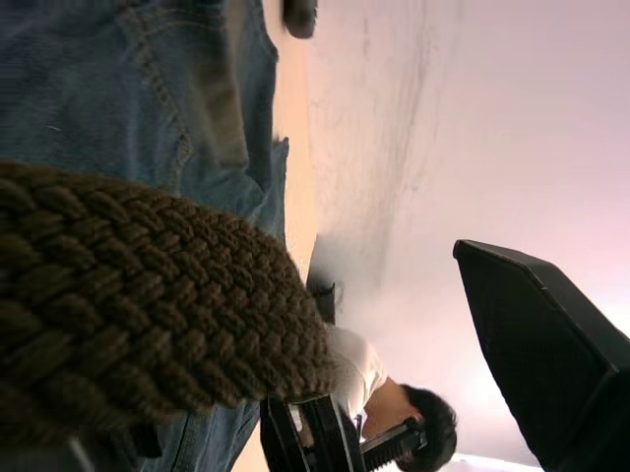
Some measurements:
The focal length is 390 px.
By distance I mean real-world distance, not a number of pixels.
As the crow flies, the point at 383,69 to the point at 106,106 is 21.3 inches.
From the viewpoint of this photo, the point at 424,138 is 27.7 inches away.
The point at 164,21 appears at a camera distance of 8.3 inches.
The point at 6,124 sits 5.2 inches from the camera.
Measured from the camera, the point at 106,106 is 7.0 inches away.
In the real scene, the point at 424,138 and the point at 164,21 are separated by 22.7 inches, point to point.
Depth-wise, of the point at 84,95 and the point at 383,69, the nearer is the point at 84,95.
